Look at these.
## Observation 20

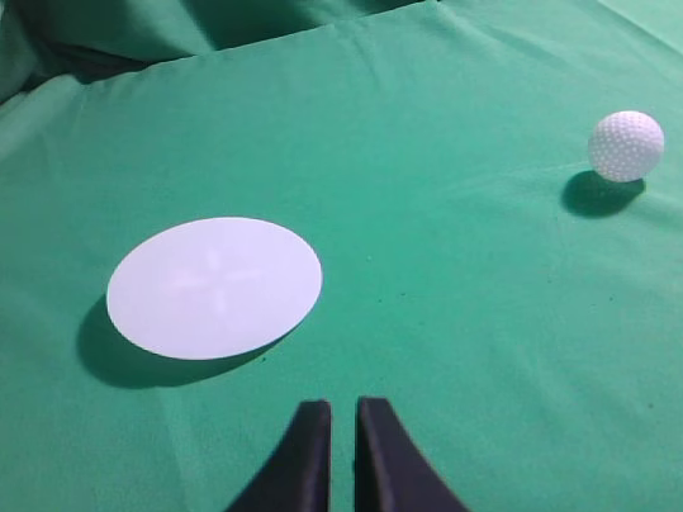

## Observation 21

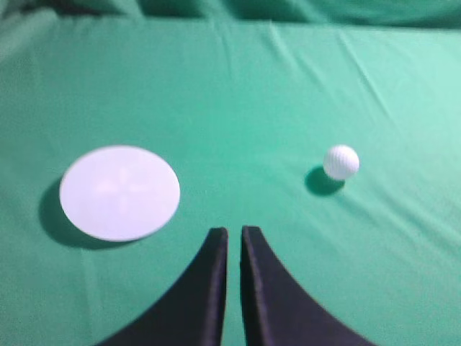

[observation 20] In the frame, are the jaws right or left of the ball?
Left.

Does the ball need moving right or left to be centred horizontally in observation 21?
Left.

